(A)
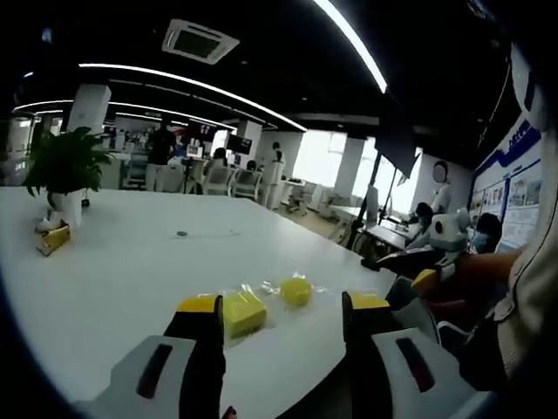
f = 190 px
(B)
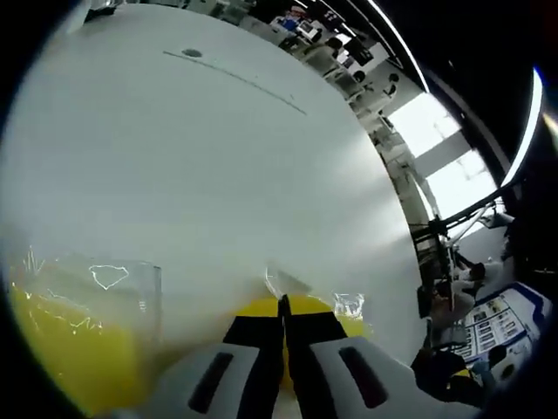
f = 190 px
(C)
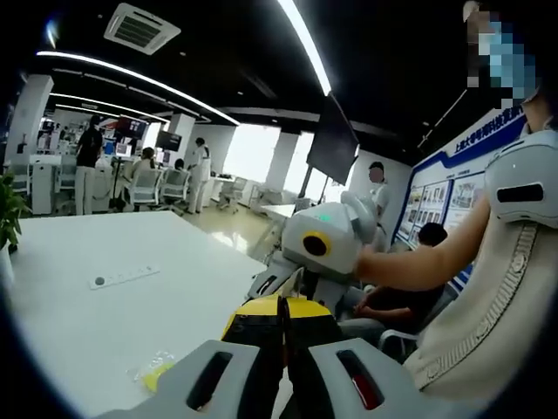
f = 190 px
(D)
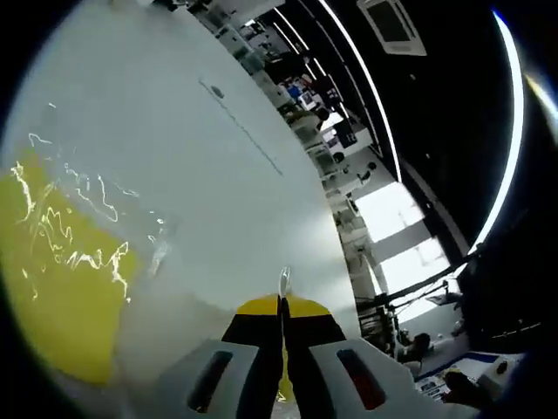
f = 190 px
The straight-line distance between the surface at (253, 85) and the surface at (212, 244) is 76 cm.
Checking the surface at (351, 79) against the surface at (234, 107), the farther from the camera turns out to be the surface at (351, 79).
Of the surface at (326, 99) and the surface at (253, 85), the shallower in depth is the surface at (253, 85).
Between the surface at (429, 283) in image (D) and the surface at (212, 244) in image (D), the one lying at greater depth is the surface at (429, 283) in image (D).
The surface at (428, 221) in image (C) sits 219 cm from the camera.
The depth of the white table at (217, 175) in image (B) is 15 cm.
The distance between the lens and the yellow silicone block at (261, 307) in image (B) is 9 cm.
